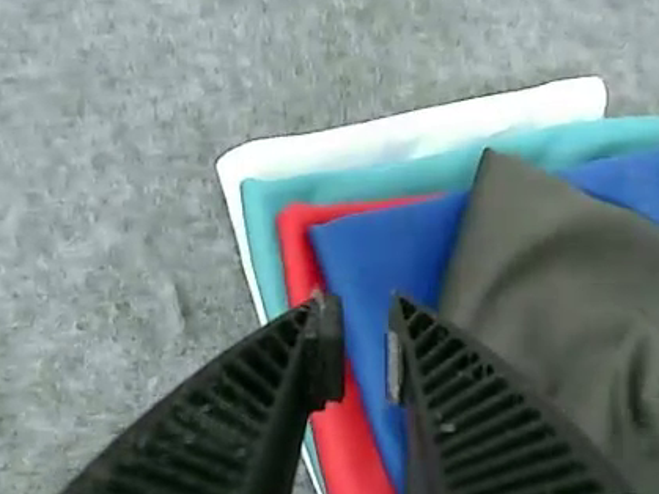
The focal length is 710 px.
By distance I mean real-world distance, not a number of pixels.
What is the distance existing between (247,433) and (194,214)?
0.202m

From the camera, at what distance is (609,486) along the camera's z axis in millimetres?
85

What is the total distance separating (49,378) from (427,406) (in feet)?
0.658

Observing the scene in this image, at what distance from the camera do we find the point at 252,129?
0.307 metres

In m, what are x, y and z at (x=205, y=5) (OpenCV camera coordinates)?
(-0.056, -0.108, 0.318)

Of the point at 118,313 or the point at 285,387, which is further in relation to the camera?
the point at 118,313

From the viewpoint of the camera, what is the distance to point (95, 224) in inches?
11.14

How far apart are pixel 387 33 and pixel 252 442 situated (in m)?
0.276

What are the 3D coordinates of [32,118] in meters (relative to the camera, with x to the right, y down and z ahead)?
(-0.117, -0.051, 0.287)

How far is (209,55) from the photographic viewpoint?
1.027 ft

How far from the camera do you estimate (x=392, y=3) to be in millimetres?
345

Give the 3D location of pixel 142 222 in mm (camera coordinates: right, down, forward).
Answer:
(-74, -10, 288)

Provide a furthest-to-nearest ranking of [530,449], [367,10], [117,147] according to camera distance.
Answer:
[367,10] > [117,147] > [530,449]

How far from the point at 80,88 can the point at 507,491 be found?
25.8cm

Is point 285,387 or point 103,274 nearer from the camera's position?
point 285,387

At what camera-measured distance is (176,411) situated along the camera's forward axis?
0.332 ft

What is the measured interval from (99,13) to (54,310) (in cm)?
12.6

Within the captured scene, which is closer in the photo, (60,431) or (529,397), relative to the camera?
(529,397)

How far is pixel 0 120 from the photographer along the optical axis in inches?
11.15

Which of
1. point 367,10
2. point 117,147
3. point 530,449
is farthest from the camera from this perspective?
point 367,10

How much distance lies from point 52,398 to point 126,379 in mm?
25

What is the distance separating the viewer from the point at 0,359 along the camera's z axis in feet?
0.865

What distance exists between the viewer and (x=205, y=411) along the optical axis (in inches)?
4.03
